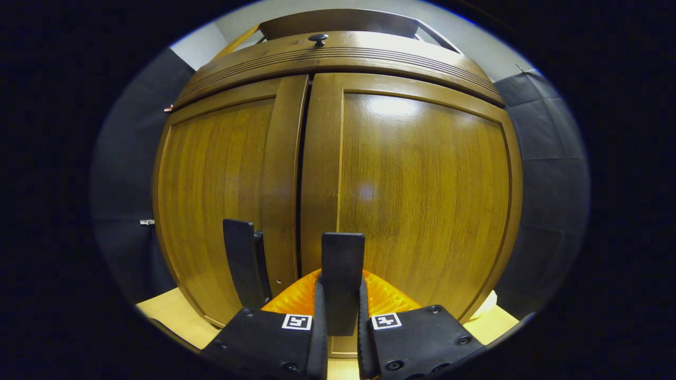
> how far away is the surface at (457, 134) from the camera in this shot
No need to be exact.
13 cm
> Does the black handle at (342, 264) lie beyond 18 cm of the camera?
No
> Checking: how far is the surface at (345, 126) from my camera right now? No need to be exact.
14 cm
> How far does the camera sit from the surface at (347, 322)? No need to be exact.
10 cm
